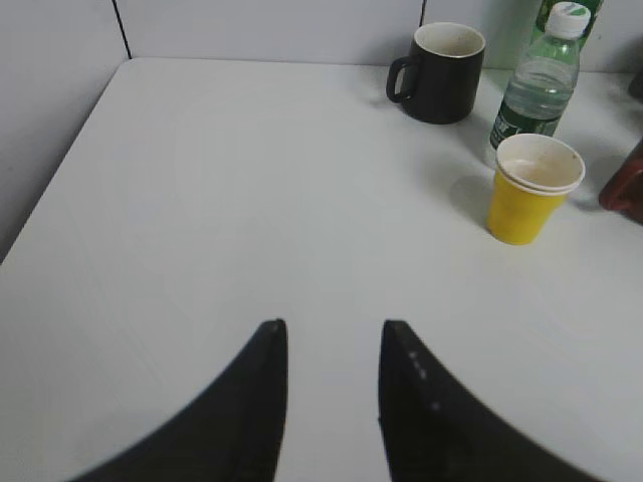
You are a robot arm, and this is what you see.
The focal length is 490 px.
Q: what is distance of the spot at 507,313 to the camera
Options: 0.290 m | 0.575 m | 0.810 m | 0.408 m
A: 0.408 m
Q: Estimate the distance between the camera and the spot at 389,54.
Options: 0.376 m | 0.210 m | 0.671 m | 1.199 m
A: 0.671 m
Q: Depth estimate for the spot at 630,435, please.
Options: 3.392 m | 1.580 m | 0.343 m | 0.736 m
A: 0.343 m
Q: I want to know how far the spot at 507,313 is from the spot at 45,180.
Options: 0.506 m | 0.842 m
A: 0.506 m
Q: What is the depth value of the spot at 70,455?
Options: 0.667 m | 0.322 m
A: 0.322 m
Q: Work out how far the spot at 45,180 is from the camera's viewpoint.
Options: 0.564 m | 0.394 m | 0.809 m | 0.275 m
A: 0.564 m
Q: What distance separates the spot at 455,258 from the camera?
Options: 0.311 m | 0.447 m
A: 0.447 m
Q: Is the spot at 636,405 less than 0.7 m out from the lens?
Options: No | Yes
A: Yes
